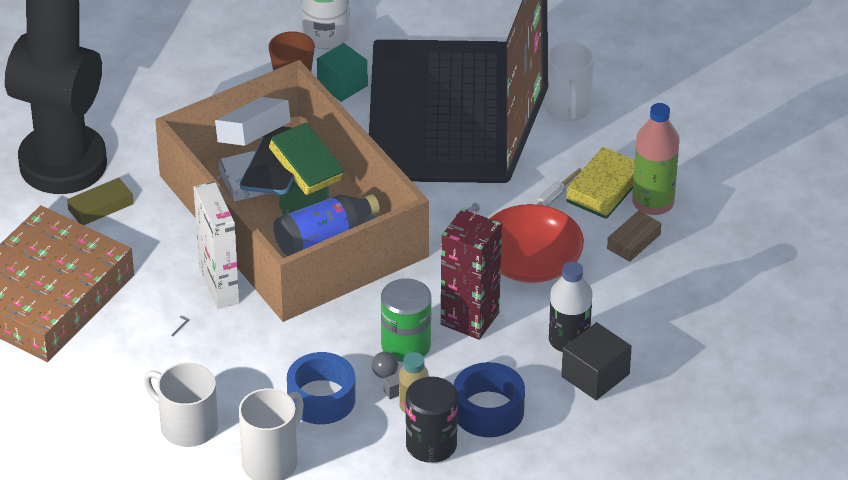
[INFO] Euclidean the bottle at 321,221–the block at 634,236: 0.48 m.
[INFO] camera-to-block at 634,236 distance: 4.77 m.
[INFO] estimated depth of the bottle at 321,221: 4.70 m.
[INFO] depth reading for the mug at 269,433: 4.37 m.
[INFO] the laptop at 460,101 range from camera: 5.01 m.
[INFO] the laptop at 460,101 → the mug at 269,433 length: 0.85 m.
[INFO] distance between the surface at 470,117 and the surface at 222,99: 0.41 m.
